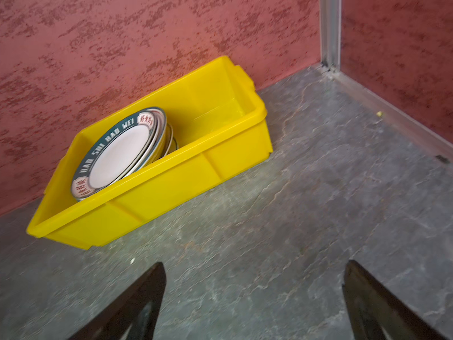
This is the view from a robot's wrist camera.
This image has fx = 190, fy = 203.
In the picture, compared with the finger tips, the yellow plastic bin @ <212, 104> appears higher.
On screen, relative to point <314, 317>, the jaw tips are higher.
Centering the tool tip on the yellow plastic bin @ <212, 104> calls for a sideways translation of 9.7 cm to the left.
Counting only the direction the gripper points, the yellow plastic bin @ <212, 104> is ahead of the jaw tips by 40.6 cm.
